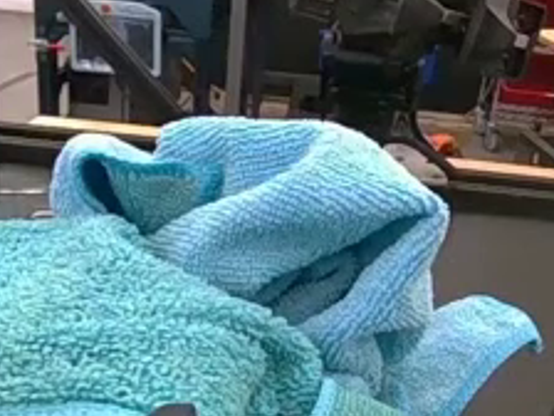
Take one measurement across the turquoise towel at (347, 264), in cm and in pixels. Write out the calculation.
Actual size ≈ 12.7 cm
Edges: (159, 139), (497, 365)
Size in the image = √((497 - 159)² + (365 - 139)²) = 407 px
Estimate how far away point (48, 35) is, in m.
2.60
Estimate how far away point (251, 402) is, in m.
0.19
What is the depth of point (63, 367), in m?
0.18
